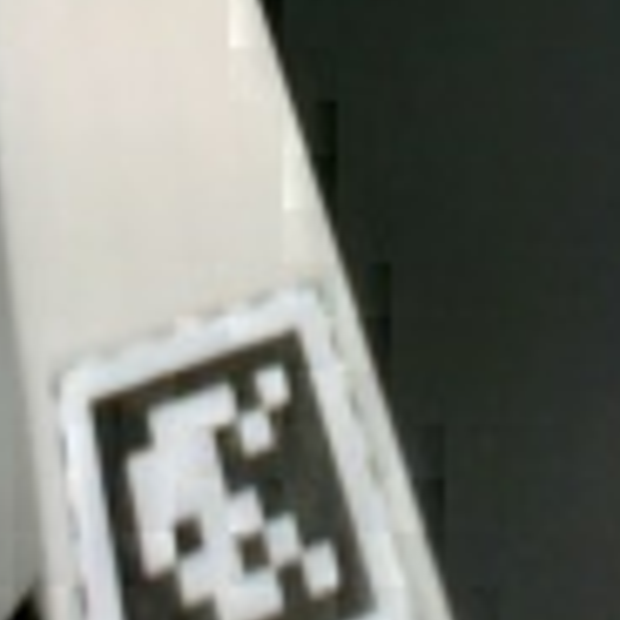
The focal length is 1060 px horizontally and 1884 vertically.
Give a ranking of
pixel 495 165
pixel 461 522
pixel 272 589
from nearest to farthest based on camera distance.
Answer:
pixel 272 589, pixel 461 522, pixel 495 165

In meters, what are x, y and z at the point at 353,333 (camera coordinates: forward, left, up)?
(0.101, -0.004, -0.001)

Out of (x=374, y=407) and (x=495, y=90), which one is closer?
(x=374, y=407)

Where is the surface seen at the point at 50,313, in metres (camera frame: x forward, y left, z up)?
(0.099, 0.024, 0.000)

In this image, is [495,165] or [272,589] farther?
[495,165]

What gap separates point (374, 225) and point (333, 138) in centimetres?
1.3

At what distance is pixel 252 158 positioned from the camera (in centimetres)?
11.0

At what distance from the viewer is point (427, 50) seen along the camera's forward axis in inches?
6.95

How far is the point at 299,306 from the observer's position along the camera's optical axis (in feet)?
0.334

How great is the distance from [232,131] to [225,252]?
10 mm

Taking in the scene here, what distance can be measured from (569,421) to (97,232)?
0.067 m

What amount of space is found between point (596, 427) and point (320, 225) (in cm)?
5.1

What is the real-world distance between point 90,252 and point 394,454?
3.2cm

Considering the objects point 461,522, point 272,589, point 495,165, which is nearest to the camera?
point 272,589

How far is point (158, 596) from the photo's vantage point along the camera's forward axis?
87 millimetres

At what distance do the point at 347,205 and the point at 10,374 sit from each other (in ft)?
0.166

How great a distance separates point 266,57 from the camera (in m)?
0.117

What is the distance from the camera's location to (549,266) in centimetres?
15.4

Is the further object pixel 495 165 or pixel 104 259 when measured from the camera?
pixel 495 165

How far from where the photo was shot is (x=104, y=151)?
109 mm

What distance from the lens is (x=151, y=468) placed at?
0.092m

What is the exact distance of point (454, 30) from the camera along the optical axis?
0.180 m

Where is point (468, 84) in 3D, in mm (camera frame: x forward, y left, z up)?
(173, -26, 21)
